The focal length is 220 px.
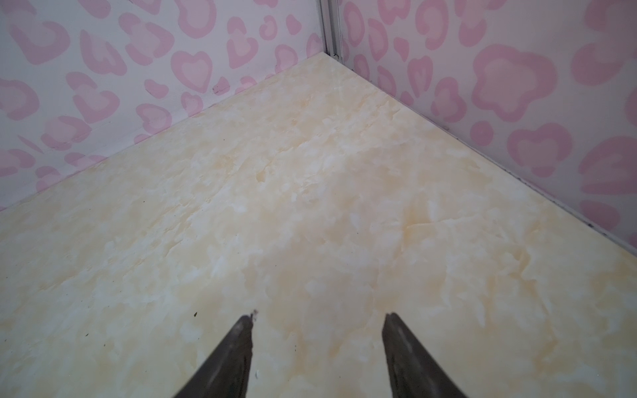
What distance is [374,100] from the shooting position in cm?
36.3

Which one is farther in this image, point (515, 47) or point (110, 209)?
point (110, 209)

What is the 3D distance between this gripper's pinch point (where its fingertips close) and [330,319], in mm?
120

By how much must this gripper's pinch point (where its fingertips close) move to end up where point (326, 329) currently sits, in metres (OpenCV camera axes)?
(0.010, 0.057, 0.104)

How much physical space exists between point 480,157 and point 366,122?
0.504ft

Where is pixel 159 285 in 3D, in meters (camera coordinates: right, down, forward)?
(-0.180, 0.091, 0.255)

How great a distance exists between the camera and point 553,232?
8.10 inches

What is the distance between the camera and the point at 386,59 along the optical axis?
415 millimetres

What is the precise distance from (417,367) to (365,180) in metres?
0.228

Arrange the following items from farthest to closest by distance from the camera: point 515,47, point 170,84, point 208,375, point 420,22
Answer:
point 170,84, point 420,22, point 515,47, point 208,375

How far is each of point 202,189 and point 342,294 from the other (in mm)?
246

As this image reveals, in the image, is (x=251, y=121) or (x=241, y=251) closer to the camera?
(x=241, y=251)

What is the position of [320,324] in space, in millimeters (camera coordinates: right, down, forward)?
(4, 105, 202)

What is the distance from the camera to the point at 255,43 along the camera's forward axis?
45.9 cm

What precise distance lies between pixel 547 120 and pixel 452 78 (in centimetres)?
12.5

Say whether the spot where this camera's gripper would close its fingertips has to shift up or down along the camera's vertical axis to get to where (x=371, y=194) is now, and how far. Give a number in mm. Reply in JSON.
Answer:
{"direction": "up", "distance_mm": 56}

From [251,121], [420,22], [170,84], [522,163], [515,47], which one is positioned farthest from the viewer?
[170,84]

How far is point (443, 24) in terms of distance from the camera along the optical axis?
0.971 feet

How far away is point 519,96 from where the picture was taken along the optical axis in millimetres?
259

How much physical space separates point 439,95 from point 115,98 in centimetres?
56.5

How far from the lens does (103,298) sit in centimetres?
26.0

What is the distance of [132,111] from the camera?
43.2 centimetres

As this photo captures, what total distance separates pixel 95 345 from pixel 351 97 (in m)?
0.445

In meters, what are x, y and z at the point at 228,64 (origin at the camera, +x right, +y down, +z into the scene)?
(-0.182, -0.260, 0.458)

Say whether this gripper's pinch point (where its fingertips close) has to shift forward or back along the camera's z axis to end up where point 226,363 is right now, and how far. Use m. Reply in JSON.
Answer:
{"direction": "back", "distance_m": 0.026}

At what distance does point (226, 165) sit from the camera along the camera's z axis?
1.137 ft

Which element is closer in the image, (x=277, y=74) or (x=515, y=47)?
(x=515, y=47)
